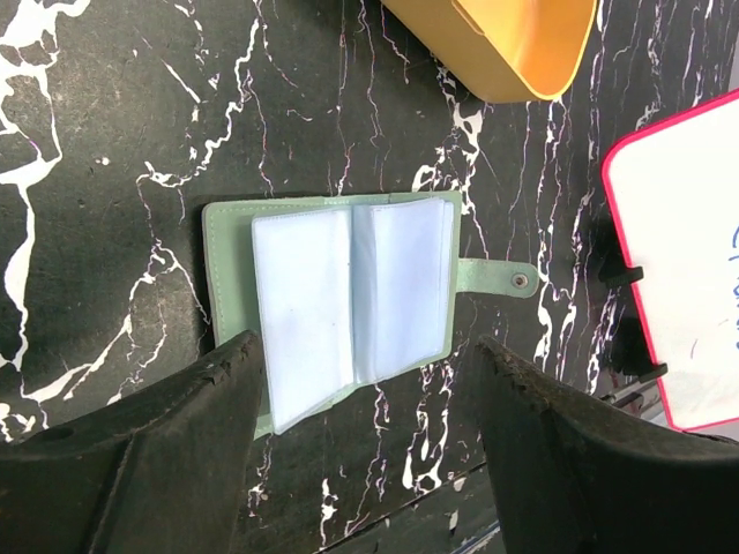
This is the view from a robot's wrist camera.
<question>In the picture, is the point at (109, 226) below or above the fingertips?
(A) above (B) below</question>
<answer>(A) above</answer>
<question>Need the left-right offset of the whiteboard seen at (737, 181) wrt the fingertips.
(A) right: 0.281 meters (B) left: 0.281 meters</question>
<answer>(A) right: 0.281 meters</answer>
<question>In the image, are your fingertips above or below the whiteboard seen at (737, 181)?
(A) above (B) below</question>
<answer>(B) below</answer>
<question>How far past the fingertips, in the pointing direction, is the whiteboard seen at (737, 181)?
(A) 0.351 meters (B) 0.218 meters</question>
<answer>(B) 0.218 meters</answer>
